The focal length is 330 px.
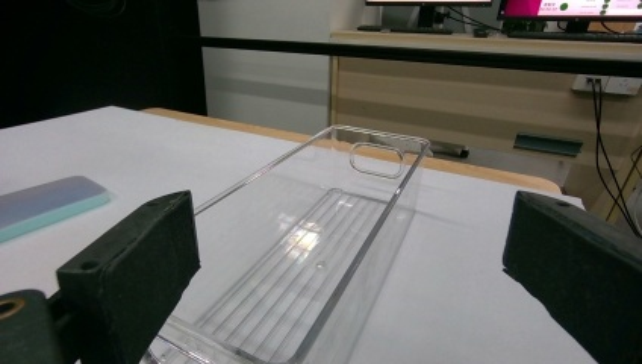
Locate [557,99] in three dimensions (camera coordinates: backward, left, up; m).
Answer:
(-1.191, -0.868, 0.299)

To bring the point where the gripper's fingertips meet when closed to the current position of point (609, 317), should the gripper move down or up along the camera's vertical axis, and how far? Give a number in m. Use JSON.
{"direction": "down", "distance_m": 0.021}

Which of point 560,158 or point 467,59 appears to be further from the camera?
point 560,158

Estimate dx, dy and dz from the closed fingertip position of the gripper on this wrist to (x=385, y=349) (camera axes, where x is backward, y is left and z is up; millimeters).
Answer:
(-76, -29, -90)

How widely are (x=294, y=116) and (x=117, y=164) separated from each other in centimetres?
132.8

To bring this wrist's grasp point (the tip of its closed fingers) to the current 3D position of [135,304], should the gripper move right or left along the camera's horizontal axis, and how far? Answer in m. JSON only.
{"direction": "left", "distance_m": 0.046}

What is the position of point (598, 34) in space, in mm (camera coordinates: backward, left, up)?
(-1263, -1076, 568)

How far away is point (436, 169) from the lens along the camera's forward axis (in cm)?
45.9

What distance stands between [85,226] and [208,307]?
0.164 metres

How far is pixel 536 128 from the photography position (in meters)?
1.259

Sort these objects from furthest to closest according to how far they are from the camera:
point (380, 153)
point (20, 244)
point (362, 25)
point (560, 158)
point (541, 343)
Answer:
point (362, 25), point (560, 158), point (380, 153), point (20, 244), point (541, 343)

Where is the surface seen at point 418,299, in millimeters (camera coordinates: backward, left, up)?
(-224, -67, -81)

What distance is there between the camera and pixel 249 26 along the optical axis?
159.7 cm

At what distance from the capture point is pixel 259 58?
65.15 inches

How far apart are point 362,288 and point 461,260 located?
0.422ft

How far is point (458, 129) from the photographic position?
139.4 cm

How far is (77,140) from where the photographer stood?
0.493 meters

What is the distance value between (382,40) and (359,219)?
1255 millimetres

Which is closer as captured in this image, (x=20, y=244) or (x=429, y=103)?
(x=20, y=244)

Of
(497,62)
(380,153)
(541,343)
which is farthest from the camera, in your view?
(497,62)

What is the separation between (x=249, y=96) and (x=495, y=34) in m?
1.194

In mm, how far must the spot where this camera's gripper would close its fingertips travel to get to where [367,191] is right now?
232

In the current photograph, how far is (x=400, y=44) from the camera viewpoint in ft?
4.424

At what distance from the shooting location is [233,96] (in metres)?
1.826

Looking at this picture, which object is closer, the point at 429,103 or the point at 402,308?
the point at 402,308

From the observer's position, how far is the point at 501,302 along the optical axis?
0.732 feet

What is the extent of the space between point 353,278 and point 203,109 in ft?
5.472
